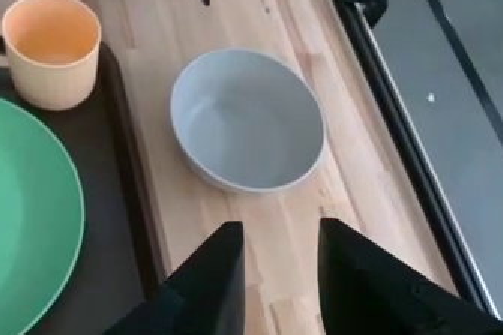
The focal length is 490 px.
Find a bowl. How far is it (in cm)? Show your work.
Position in the image: (246, 119)
Endpoints: (247, 50), (247, 191)
Span in pixels = 191 - 50 = 141 px
Physical span ~ 15.8 cm
Depth = focal length * physical span / span in pixels = 490 * 15.8 / 141 = 54.9 cm
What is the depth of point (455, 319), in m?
0.06
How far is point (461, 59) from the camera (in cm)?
214.2
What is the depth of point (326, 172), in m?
0.58
